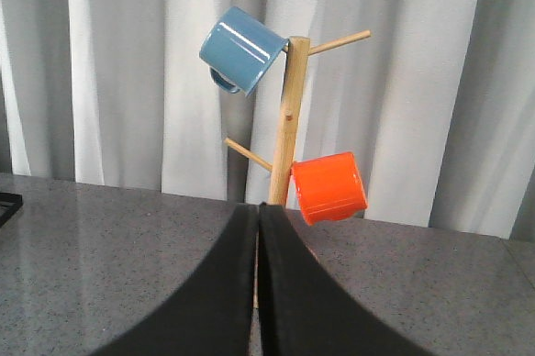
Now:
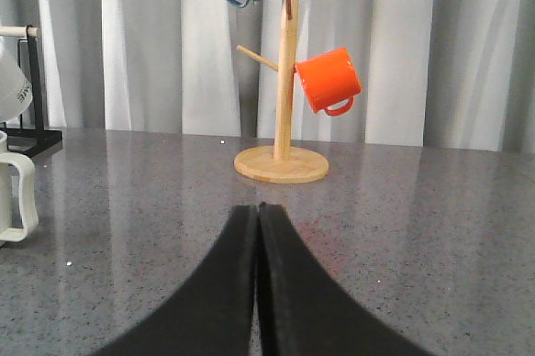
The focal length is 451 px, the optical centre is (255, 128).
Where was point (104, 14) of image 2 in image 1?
[73, 60]
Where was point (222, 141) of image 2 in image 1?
[205, 213]
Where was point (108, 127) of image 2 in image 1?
[79, 180]
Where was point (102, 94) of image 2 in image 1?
[72, 141]
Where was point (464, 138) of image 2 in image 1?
[474, 222]
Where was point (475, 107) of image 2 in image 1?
[491, 194]
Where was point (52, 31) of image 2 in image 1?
[12, 75]
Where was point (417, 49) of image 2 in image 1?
[433, 129]
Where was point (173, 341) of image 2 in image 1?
on the gripper
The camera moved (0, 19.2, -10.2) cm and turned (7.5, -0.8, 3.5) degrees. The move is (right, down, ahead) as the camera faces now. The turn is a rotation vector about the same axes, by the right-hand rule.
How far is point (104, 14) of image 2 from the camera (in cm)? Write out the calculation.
In image 1: (73, 60)
Lens distortion: small
Corrected for the turn = (73, 60) rotated by (-7.5, 0.8, -3.5) degrees = (80, 131)
Shift in y = 131 - 14 = 117 px
Pixels from centre = 131 - 128 = 3 px
Depth = (focal length · move down - pixels from centre · move ahead) / shift = (451 · 19.2 - 3 · (-10.2)) / 117 = (8659.2 - (-30.6)) / 117 = 8689.8 / 117 = 74.3 cm
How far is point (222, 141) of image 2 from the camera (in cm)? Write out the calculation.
In image 1: (205, 213)
Lens distortion: small
Corrected for the turn = (205, 213) rotated by (-7.5, 0.8, -3.5) degrees = (217, 279)
Shift in y = 279 - 141 = 138 px
Pixels from centre = 279 - 128 = 151 px
Depth = (focal length · move down - pixels from centre · move ahead) / shift = (451 · 19.2 - 151 · (-10.2)) / 138 = (8659.2 - (-1540.2)) / 138 = 10199.4 / 138 = 73.9 cm
